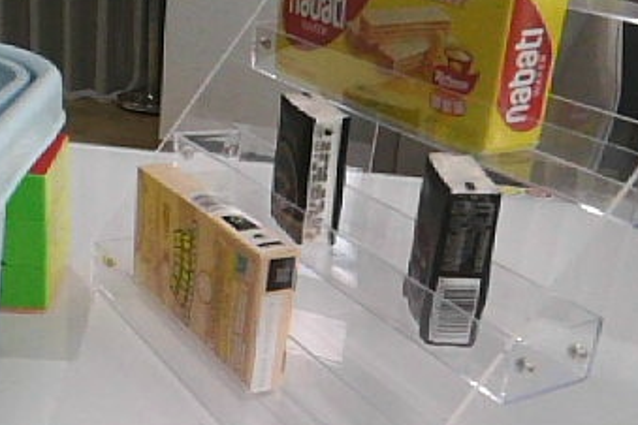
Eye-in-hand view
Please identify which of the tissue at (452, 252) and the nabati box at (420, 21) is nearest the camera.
the tissue
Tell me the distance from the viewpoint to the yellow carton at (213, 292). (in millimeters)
515 mm
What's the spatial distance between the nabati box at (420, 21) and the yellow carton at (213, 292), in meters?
0.179 m
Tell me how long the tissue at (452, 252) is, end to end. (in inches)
3.3 in
